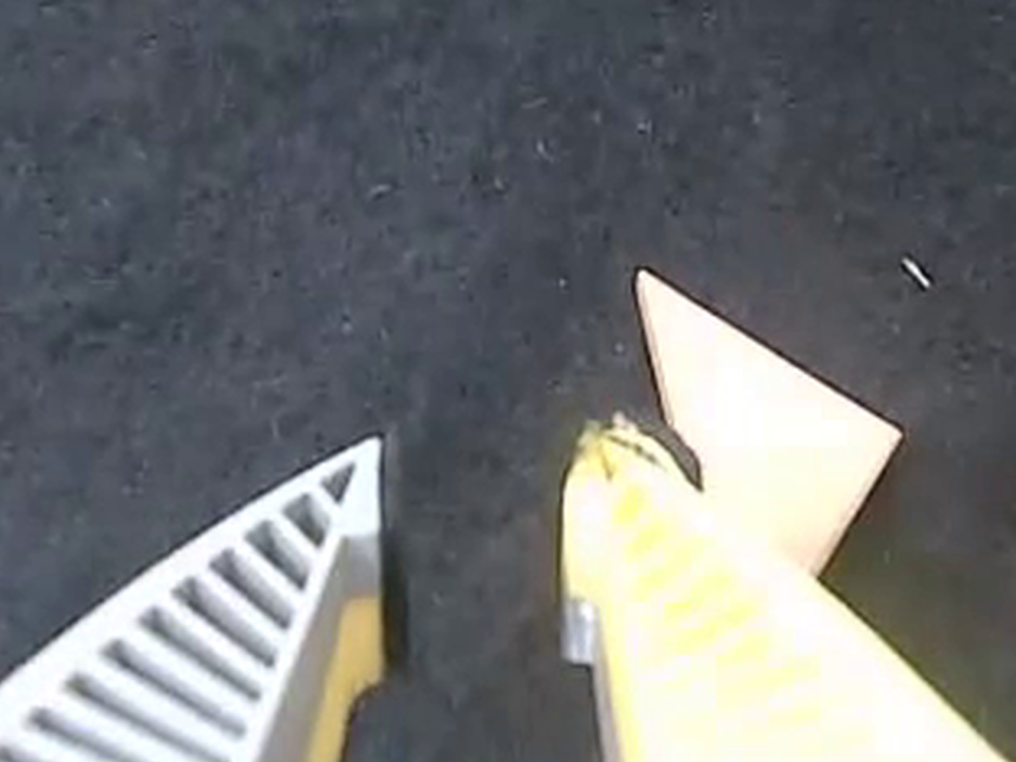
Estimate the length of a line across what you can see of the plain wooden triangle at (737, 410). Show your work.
Actual span ≈ 1.6 cm
Endpoints: (701, 469), (773, 353)
Span in pixels = √((773 − 701)² + (469 − 353)²) = 137 px
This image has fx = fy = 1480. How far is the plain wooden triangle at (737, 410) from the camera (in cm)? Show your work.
Depth = focal length × actual span / span in pixels = 1480 × 1.6 / 137 = 17.3 cm
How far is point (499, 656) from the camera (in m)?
0.162
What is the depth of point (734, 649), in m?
0.103
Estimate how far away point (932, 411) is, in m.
0.173
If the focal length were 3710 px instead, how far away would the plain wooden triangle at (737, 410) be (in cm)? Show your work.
Depth = focal length × actual span / span in pixels = 3710 × 1.6 / 137 = 43.3 cm
